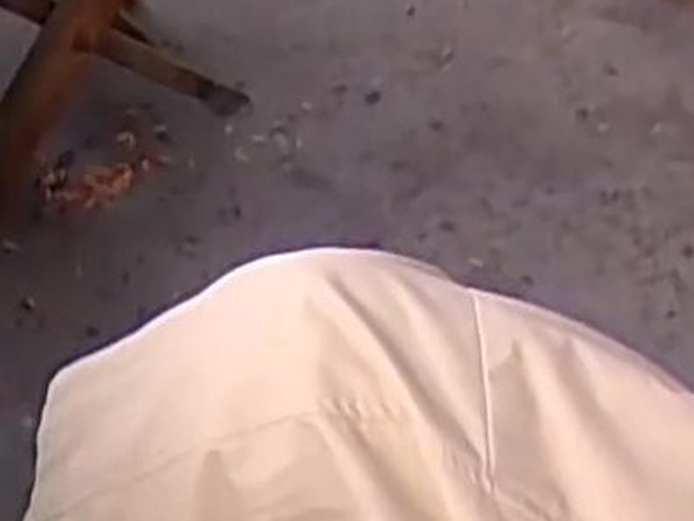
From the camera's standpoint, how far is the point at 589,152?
134.1cm

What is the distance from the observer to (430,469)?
19.12 inches

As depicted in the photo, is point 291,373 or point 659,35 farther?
point 659,35

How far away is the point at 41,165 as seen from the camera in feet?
4.244

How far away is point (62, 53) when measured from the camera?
1.135 m

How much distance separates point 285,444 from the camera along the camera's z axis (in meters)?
0.508

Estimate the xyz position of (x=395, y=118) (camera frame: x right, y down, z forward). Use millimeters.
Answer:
(51, -148, 1317)

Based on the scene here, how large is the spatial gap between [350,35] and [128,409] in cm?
83.7

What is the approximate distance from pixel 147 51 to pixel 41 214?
0.636ft

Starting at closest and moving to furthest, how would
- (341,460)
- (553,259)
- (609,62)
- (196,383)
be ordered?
1. (341,460)
2. (196,383)
3. (553,259)
4. (609,62)

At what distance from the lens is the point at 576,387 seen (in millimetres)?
505

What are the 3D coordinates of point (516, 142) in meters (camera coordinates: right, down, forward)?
(0.177, -0.124, 1.337)

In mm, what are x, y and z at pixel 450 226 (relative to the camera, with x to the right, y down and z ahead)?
(101, -34, 1261)

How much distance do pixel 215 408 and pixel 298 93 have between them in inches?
33.98

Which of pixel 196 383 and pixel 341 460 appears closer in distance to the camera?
pixel 341 460

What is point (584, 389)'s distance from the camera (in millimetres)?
504

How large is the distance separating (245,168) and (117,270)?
0.592ft

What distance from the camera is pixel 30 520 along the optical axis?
1.983 feet

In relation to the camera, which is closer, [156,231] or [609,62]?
[156,231]

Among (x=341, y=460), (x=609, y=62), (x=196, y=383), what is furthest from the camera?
(x=609, y=62)

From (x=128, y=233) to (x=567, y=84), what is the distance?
51.7 cm

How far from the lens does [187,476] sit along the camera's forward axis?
53.5 centimetres

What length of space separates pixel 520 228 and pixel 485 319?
2.415 feet
